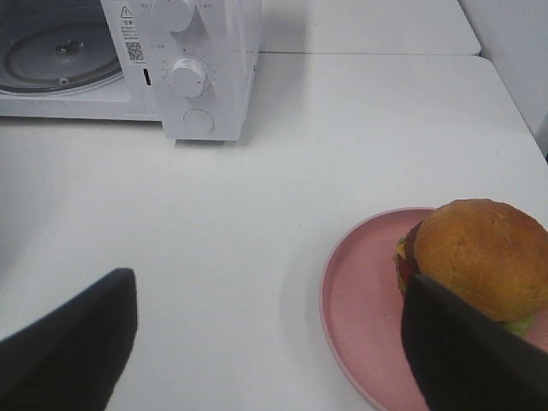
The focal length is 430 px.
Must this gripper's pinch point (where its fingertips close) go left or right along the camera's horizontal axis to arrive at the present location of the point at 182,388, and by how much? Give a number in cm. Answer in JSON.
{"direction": "left", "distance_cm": 7.1}

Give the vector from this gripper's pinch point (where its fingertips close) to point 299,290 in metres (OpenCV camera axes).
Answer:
(0.022, 0.060, 0.268)

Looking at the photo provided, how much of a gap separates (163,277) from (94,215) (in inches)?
4.61

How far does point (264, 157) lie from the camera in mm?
516

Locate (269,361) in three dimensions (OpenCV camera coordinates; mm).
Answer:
(-4, 138, 345)

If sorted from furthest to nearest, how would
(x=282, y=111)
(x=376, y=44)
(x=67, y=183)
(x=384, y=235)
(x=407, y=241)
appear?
(x=376, y=44) > (x=282, y=111) > (x=67, y=183) > (x=384, y=235) > (x=407, y=241)

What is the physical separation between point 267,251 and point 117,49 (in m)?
0.26

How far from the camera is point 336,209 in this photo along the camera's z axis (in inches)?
17.92

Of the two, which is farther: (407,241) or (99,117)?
(99,117)

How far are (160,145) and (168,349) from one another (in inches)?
10.52

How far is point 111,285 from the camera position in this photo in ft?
0.33

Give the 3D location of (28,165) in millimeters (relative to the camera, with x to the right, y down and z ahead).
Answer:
(-293, -29, 515)

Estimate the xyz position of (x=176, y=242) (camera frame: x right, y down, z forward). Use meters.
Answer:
(-0.098, 0.053, 0.430)

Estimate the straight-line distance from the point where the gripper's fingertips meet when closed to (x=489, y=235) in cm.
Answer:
23.3

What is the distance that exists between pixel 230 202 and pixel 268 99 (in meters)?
0.20

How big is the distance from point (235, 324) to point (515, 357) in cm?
31.0

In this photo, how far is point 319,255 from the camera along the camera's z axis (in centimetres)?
41.5

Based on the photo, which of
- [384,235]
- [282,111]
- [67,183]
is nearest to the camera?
[384,235]

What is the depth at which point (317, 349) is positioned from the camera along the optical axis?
35.1 cm

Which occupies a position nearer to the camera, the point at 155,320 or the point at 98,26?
the point at 155,320

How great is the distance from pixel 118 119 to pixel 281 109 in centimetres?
20.9

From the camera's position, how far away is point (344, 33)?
72.4 cm

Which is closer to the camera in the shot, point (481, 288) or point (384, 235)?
point (481, 288)

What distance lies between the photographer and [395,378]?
1.074 feet

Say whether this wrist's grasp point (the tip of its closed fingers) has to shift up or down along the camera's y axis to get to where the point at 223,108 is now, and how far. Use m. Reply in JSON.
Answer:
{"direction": "up", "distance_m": 0.124}

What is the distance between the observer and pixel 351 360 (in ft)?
1.10

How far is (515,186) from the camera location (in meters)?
0.47
